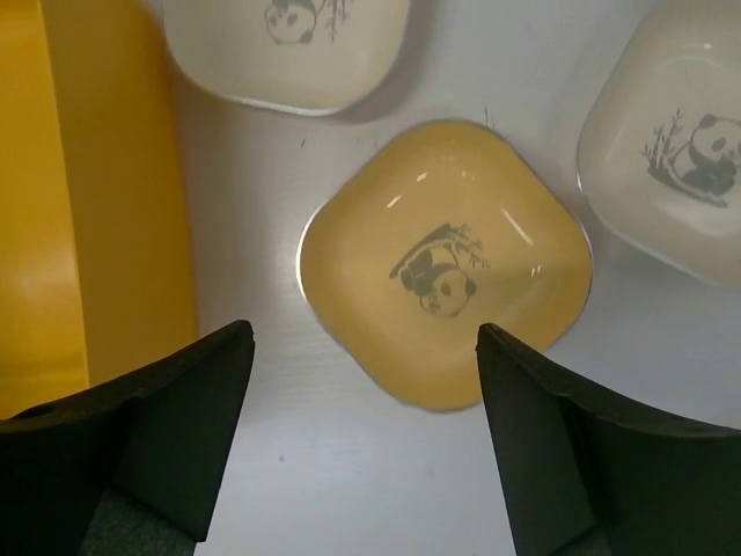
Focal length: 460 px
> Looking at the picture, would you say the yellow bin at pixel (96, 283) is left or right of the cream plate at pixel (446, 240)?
left
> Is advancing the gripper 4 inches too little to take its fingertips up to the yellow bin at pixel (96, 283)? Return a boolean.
false
